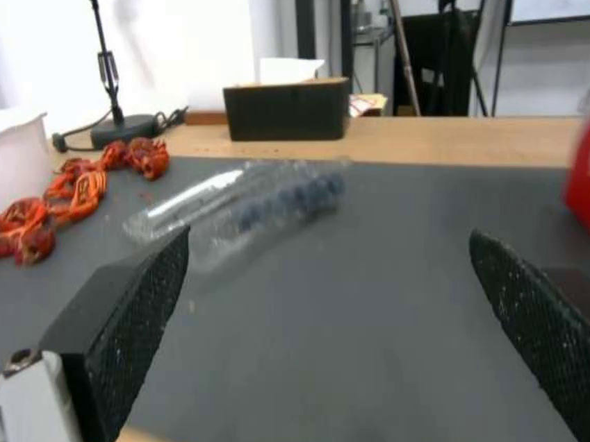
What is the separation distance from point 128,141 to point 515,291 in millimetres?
765

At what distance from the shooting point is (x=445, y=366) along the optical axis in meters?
0.21

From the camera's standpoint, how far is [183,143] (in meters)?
0.69

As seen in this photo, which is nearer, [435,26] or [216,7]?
[216,7]

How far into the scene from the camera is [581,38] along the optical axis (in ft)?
7.23

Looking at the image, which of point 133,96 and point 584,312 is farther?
point 133,96

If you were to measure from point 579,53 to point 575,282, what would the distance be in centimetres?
297.9

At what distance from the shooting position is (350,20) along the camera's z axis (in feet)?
4.18

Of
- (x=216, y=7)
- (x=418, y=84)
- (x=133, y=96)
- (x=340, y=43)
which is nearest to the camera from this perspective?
(x=216, y=7)

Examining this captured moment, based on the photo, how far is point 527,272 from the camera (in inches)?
3.47

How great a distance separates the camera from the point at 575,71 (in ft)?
7.49

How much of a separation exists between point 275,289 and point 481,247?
0.20 m

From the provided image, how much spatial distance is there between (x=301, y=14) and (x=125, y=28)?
44.5 centimetres

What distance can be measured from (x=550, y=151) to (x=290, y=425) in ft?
1.63

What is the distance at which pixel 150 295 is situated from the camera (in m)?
0.10

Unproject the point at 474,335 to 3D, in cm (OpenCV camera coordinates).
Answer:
(12.3, 5.9, 22.7)

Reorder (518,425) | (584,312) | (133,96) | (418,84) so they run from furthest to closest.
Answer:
(418,84)
(133,96)
(518,425)
(584,312)

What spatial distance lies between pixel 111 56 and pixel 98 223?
458 mm

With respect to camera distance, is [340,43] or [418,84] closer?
[340,43]

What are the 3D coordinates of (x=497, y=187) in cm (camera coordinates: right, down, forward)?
(24.4, -3.1, 39.9)

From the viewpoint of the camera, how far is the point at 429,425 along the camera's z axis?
0.597 ft

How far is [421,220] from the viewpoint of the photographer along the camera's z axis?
354 mm

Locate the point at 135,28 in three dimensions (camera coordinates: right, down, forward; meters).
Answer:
(-0.395, -0.360, 0.839)
